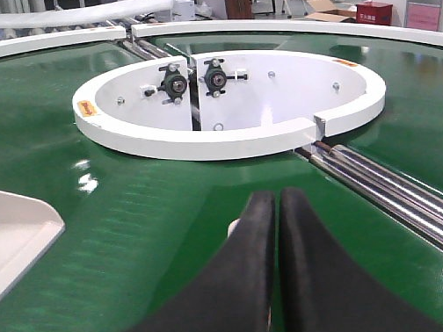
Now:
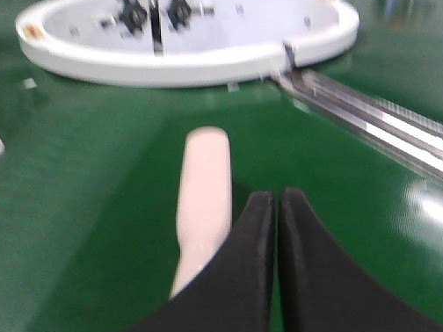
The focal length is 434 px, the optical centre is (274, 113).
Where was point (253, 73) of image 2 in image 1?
[286, 146]
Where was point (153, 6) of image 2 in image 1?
[191, 74]
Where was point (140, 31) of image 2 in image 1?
[180, 98]
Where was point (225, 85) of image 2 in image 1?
[259, 157]
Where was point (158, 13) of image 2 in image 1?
[196, 80]
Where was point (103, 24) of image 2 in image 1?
[146, 93]
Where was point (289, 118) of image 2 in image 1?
[321, 193]
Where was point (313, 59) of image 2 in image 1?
[342, 129]
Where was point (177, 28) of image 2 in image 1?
[213, 94]
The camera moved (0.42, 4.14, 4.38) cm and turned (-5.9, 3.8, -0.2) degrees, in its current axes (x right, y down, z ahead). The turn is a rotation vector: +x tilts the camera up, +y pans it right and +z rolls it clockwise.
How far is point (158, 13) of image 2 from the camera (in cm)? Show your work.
Same point in image 1: (196, 80)
Lens distortion: small
With the camera's turn undone = (196, 80) rotated by (5.9, -3.8, 0.2) degrees = (165, 33)
Parallax in y = 33 - 13 = 20 px
Pixels from centre = 33 - 113 = -80 px
Depth = (focal length * move down - pixels from centre * move ahead) / parallax = (434 * 4.14 - (-80) * 4.38) / 20 = (1796.76 - (-350.4)) / 20 = 2147.16 / 20 = 107.4 cm
